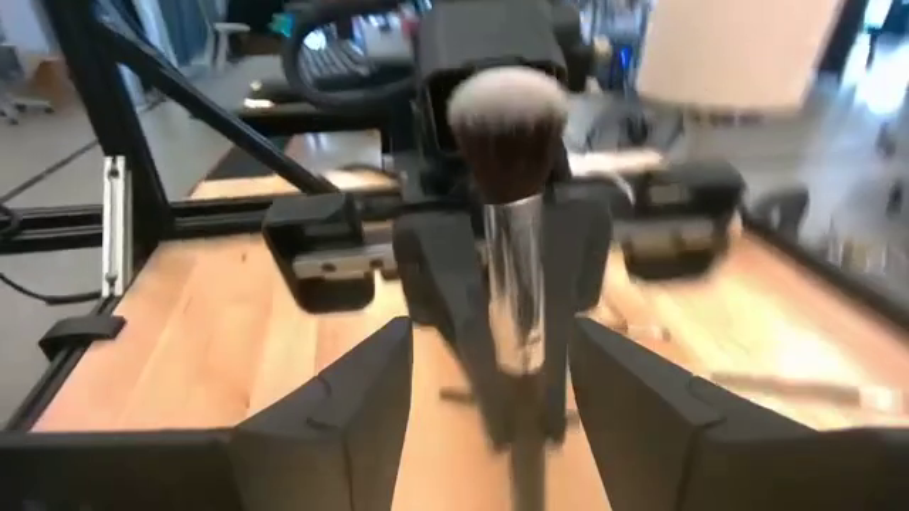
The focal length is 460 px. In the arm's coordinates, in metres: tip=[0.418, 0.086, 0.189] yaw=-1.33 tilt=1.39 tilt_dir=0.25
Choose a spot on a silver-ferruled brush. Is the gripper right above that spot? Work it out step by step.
Silver-ferruled brush: pixel (509, 104)
Spot straight below the gripper: (492, 422)
Error right in the image ≈ 0.003 m
Error up in the image ≈ 0.012 m
Image right, in the arm's axes = (cos(yaw), sin(yaw)) = (cos(-1.33), sin(-1.33)) = (0.238, -0.971)
Image up, in the arm's axes = (-sin(yaw), cos(yaw)) = (0.971, 0.238)
Move = error right · image right + error up · image up = 0.003 · (0.238, -0.971) + 0.012 · (0.971, 0.238) = (0.012, 0.000) m
New position = tip + move = (0.418, 0.086) + (0.012, 0.000) = (0.430, 0.086) m
Distance to move = √(0.012² + 0.000²) = 0.012 m
Lined up (within 0.02 m)? 0.012 < 0.02, so yes
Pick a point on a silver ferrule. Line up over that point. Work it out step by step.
Silver ferrule: pixel (513, 220)
Spot straight below the gripper: (492, 422)
Error right in the image ≈ 0.005 m
Error up in the image ≈ 0.012 m
Image right, in the arm's axes = (cos(yaw), sin(yaw)) = (cos(-1.33), sin(-1.33)) = (0.238, -0.971)
Image up, in the arm's axes = (-sin(yaw), cos(yaw)) = (0.971, 0.238)
Move = error right · image right + error up · image up = 0.005 · (0.238, -0.971) + 0.012 · (0.971, 0.238) = (0.013, -0.002) m
New position = tip + move = (0.418, 0.086) + (0.013, -0.002) = (0.431, 0.084) m
Distance to move = √(0.013² + (-0.002)²) = 0.013 m
Already lined up (within 0.02 m)? 0.013 < 0.02, so yes
